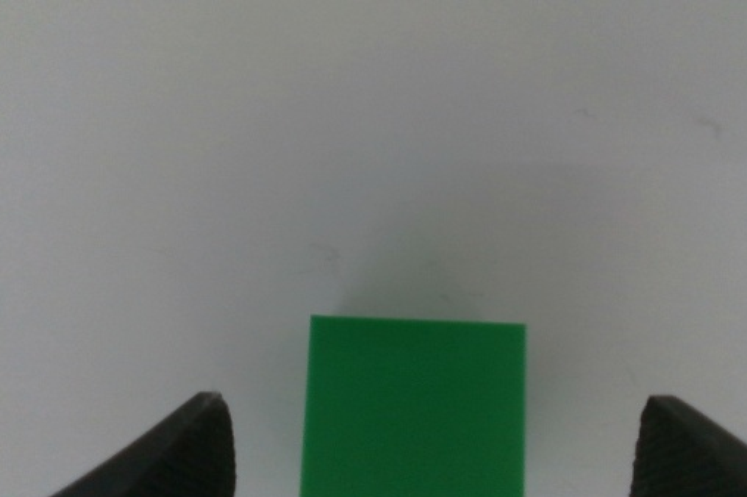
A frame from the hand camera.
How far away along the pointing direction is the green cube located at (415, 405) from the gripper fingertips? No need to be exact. ~1in.
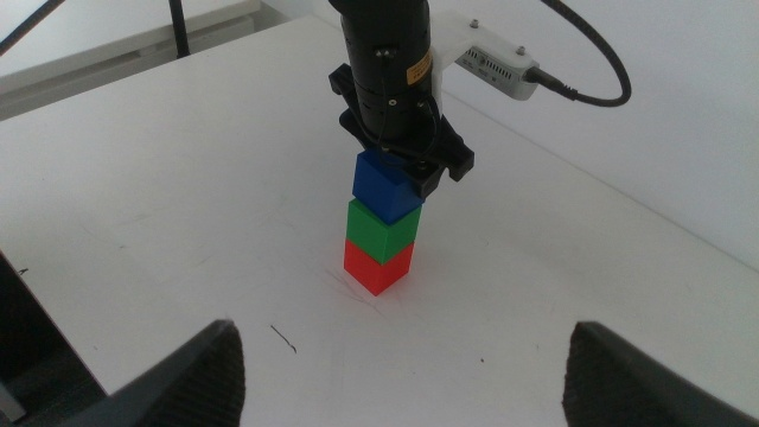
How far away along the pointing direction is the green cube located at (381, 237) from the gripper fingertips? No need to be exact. ~14in.
